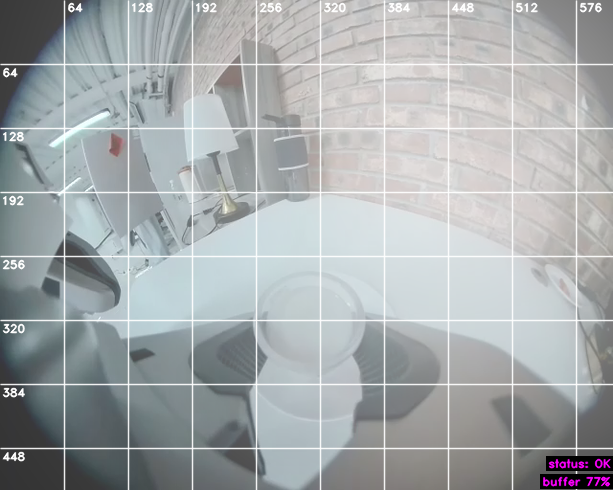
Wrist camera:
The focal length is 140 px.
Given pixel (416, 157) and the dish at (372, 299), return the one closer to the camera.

The dish at (372, 299)

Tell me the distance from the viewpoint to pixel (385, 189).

13.6 inches

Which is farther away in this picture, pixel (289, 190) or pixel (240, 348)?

Pixel (289, 190)

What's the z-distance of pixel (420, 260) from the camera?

7.7 inches

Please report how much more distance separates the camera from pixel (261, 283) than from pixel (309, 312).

4.6 inches

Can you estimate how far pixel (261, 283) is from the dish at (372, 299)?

5.6 inches

